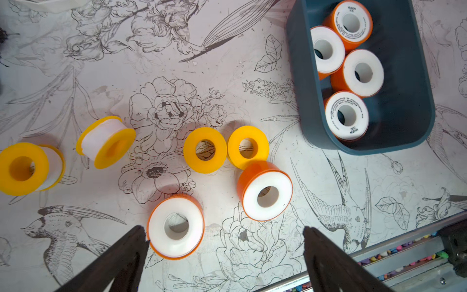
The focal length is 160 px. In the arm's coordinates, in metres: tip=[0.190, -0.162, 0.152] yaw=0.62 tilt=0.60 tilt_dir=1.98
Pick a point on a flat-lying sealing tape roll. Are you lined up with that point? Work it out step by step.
Flat-lying sealing tape roll: pixel (39, 177)
Where the gripper would land if lowered vertically: (212, 192)
Error right in the image ~ -0.205 m
Error up in the image ~ 0.024 m
Image right, in the arm's axes = (cos(yaw), sin(yaw)) = (cos(0.62), sin(0.62)) = (0.814, 0.581)
Image up, in the arm's axes = (-sin(yaw), cos(yaw)) = (-0.581, 0.814)
Move = error right * image right + error up * image up = -0.205 * (0.814, 0.581) + 0.024 * (-0.581, 0.814) = (-0.181, -0.100) m
Goal = tip + move = (0.190, -0.162) + (-0.181, -0.100) = (0.009, -0.262) m
Distance to move = sqrt((-0.181)**2 + (-0.100)**2) = 0.207 m
Lined up (within 0.02 m)? 0.207 >= 0.02, so no
